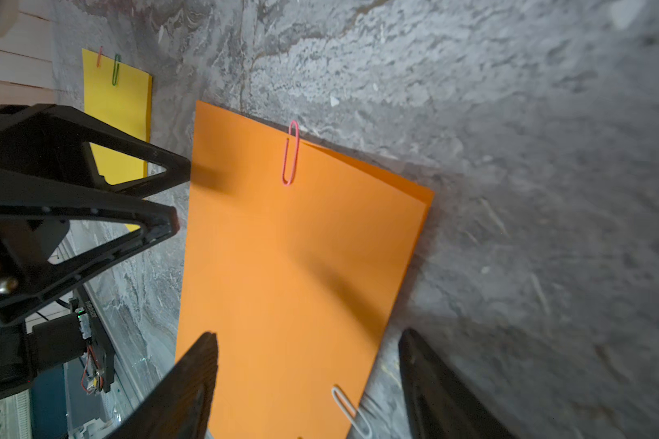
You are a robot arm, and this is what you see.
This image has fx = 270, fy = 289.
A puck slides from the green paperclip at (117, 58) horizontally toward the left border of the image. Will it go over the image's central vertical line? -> no
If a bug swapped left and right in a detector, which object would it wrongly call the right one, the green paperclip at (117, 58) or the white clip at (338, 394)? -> the green paperclip
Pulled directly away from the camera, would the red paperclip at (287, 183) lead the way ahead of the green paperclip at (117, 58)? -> no
